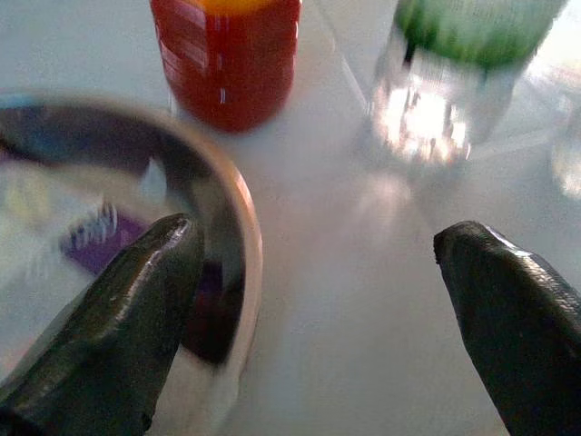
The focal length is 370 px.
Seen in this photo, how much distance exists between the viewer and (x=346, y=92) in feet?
0.733

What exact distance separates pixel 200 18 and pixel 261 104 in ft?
0.174

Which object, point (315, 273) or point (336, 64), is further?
point (336, 64)

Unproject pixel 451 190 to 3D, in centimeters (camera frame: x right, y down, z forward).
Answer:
(8.3, -1.3, 19.0)

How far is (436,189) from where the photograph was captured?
190 millimetres

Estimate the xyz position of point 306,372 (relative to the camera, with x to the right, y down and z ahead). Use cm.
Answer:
(0.5, 5.4, 12.6)

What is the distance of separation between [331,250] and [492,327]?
9.1cm

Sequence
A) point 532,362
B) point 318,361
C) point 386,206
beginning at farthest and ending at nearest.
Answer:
point 386,206, point 318,361, point 532,362

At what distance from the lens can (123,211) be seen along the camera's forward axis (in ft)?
0.480

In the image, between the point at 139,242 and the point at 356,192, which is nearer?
the point at 139,242

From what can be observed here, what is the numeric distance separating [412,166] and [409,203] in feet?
0.080

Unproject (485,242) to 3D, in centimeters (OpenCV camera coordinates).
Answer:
(4.2, 0.6, 8.0)

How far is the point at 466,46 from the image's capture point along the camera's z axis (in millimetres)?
138

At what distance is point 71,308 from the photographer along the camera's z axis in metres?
0.063

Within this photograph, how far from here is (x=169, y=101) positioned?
0.209 m

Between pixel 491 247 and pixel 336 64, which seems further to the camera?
pixel 336 64

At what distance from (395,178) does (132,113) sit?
0.426ft

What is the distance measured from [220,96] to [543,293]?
0.154 meters

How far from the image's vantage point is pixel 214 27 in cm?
14.9

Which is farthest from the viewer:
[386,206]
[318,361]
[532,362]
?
[386,206]

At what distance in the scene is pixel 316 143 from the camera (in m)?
0.200

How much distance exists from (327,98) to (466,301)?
0.536 feet

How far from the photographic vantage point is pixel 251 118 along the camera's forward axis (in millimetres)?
195
